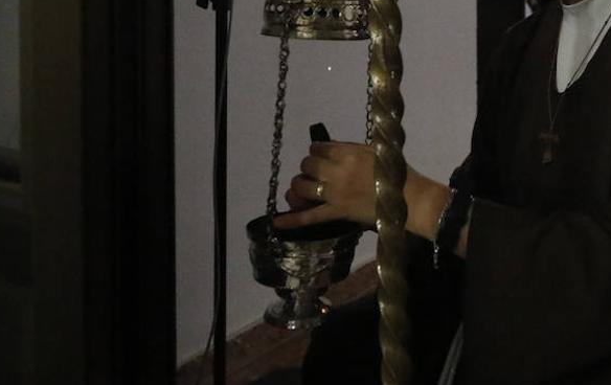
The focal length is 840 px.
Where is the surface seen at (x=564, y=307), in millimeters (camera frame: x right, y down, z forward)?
(273, 122, 872)

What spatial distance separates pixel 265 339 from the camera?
2496 millimetres

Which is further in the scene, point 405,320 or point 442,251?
point 442,251

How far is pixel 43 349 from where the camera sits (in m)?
0.84

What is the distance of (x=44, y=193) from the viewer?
0.81 metres

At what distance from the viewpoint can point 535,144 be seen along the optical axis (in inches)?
47.5

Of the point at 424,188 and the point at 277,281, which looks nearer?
the point at 424,188

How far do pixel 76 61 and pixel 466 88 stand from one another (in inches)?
111

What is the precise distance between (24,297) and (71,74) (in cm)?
25

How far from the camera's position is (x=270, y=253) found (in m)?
1.09

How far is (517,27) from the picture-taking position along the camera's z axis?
133 cm

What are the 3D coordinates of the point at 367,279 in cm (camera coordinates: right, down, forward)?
(22, 30, 296)

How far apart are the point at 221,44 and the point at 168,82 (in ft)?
2.77

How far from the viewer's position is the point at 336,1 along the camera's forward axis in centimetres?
130

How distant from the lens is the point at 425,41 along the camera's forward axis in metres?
3.10

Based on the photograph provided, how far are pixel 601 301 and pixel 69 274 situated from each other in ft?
1.70

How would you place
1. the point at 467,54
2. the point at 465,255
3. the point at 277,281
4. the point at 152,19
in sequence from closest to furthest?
the point at 152,19 < the point at 465,255 < the point at 277,281 < the point at 467,54

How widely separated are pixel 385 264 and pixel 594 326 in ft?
1.15

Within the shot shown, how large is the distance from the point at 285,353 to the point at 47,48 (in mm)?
1745

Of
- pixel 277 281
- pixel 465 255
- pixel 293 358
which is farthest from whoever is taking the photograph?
pixel 293 358

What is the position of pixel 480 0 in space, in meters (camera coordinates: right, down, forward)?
(0.81, -0.89, 3.79)

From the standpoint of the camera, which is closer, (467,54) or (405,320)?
(405,320)

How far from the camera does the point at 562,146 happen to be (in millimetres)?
1144
